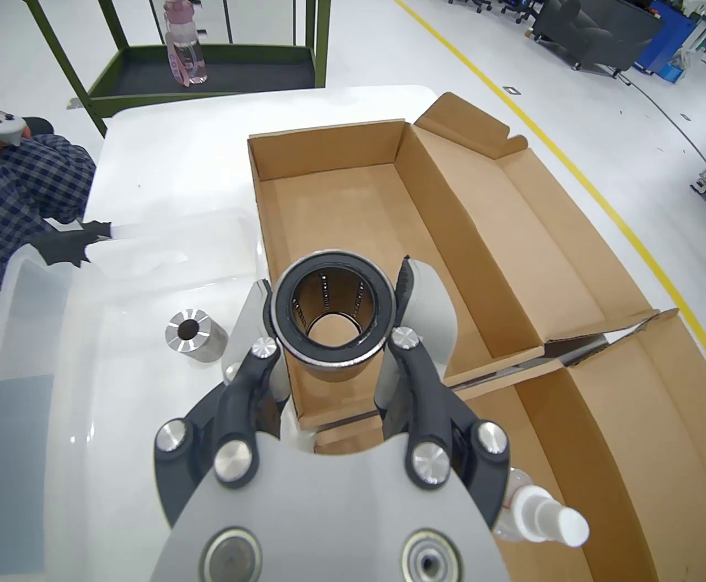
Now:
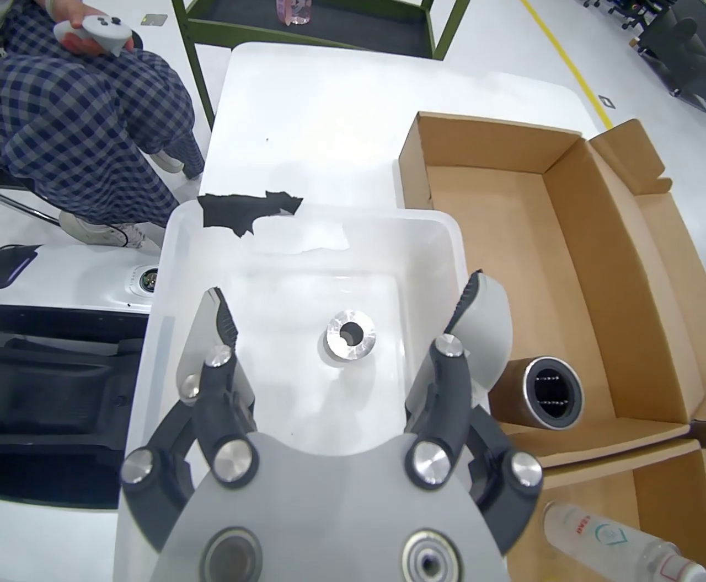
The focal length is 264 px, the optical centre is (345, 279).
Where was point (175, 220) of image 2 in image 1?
[13, 265]
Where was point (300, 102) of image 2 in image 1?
[169, 149]
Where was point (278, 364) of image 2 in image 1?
[148, 377]
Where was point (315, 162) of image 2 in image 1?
[182, 196]
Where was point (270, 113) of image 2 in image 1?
[142, 164]
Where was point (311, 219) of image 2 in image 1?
[127, 238]
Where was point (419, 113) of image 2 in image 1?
[249, 137]
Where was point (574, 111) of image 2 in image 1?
[427, 103]
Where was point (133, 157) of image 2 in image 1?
[39, 227]
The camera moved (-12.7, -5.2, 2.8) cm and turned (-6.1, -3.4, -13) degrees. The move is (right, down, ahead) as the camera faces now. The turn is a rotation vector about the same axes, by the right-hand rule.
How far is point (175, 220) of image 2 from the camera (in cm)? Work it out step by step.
Match in image 1: (13, 265)
Lens distortion: too large to triangulate
Depth ~ 16.5 cm
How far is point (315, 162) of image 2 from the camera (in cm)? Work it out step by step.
Match in image 1: (182, 196)
Lens distortion: small
Corrected for the turn = (182, 196) rotated by (6.1, 3.4, 13) degrees = (222, 133)
Disparity in x = 222 - 315 = -93 px
Pixels from centre = 222 - 345 = -123 px
Depth = (focal length * move right - pixels from centre * move ahead) / disparity = (264 * (-12.7) - (-123) * 2.8) / (-93) = (-3352.8 - (-344.4)) / (-93) = -3008.4 / (-93) = 32.3 cm
